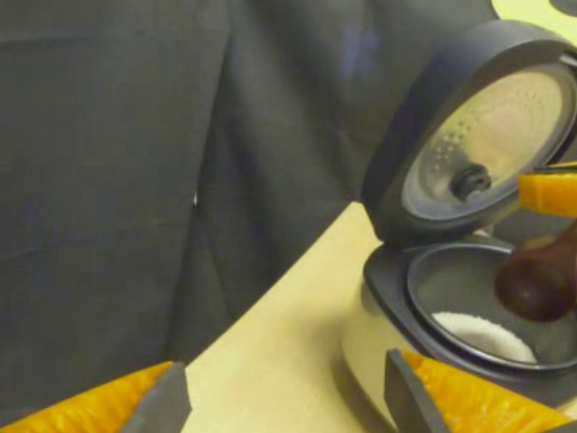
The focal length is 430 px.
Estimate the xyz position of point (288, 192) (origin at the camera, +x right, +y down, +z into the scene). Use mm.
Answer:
(0, -63, 999)

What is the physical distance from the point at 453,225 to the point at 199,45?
0.638 meters

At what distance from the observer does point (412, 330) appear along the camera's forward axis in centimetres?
33.2

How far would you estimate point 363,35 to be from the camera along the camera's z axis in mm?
771

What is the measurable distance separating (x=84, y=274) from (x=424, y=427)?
0.764m

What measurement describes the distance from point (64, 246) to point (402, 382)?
0.701m

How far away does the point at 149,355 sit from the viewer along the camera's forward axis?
0.962 m

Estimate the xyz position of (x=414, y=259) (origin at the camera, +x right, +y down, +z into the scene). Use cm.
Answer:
(12.8, 5.3, 41.6)

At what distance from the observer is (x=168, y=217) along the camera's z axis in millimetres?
875

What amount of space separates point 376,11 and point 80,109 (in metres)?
0.606

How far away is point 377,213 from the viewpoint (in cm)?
37.2

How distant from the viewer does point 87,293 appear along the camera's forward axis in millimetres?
750

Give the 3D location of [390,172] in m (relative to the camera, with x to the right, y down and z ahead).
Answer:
(0.085, -0.041, 0.339)

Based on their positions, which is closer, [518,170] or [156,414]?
[156,414]

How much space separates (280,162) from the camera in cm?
97.3

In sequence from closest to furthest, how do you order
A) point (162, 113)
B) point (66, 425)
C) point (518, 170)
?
point (66, 425) < point (518, 170) < point (162, 113)

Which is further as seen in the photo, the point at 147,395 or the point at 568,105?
the point at 568,105

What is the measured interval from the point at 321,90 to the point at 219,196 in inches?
16.58

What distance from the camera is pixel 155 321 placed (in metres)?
0.941

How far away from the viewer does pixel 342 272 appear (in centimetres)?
66.7

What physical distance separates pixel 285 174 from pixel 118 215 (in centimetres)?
40.6

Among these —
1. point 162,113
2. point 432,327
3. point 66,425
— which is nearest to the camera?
point 66,425
